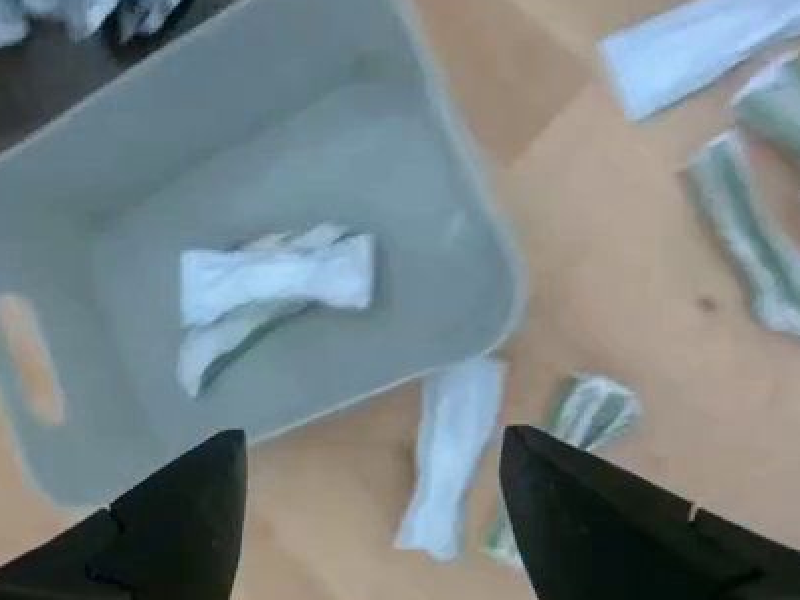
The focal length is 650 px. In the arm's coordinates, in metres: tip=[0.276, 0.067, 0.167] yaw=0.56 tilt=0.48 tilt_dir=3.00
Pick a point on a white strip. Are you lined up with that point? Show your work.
White strip: at (452, 458)
Going straight down, the gripper lands at: (486, 366)
Offset right in the image ≈ -0.014 m
Offset up in the image ≈ -0.039 m
Image right, in the arm's axes = (cos(yaw), sin(yaw)) = (cos(0.56), sin(0.56)) = (0.847, 0.531)
Image up, in the arm's axes = (-sin(yaw), cos(yaw)) = (-0.531, 0.847)
Move = offset right · image right + offset up · image up = -0.014 · (0.847, 0.531) + (-0.039) · (-0.531, 0.847) = (0.009, -0.040) m
New position = tip + move = (0.276, 0.067) + (0.009, -0.040) = (0.285, 0.027) m
Distance to move = √(0.009² + (-0.040)²) = 0.041 m
Lined up (within 0.02 m)? 0.041 ≥ 0.02, so no
